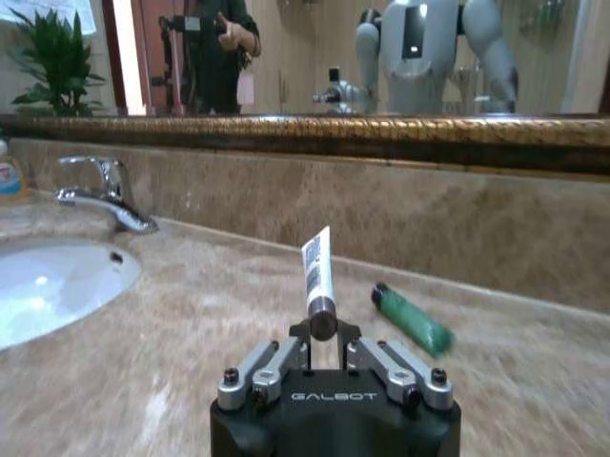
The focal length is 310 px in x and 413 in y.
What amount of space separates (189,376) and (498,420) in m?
0.282

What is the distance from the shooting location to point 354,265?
51.0cm

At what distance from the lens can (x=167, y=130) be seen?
0.666 metres

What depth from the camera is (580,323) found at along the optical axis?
0.366m

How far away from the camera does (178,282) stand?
1.561 ft

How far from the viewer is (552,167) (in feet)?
1.227

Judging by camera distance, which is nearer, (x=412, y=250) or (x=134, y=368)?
(x=134, y=368)

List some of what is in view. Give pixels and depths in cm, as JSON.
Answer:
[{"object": "green tube", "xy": [412, 319], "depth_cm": 35.0}, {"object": "small white tube", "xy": [316, 277], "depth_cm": 23.8}]

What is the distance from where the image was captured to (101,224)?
0.714 metres

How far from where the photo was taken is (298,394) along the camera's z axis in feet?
0.421

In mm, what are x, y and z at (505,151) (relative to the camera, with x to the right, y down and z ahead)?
(251, -79, 391)

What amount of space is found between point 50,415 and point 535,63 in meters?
2.314

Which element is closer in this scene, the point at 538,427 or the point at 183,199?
the point at 538,427

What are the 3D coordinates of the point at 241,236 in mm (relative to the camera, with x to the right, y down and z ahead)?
(-132, 3, 625)

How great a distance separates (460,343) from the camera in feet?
1.127

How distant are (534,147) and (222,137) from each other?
49.9cm

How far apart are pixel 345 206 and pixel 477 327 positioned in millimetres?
232

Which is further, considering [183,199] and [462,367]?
[183,199]
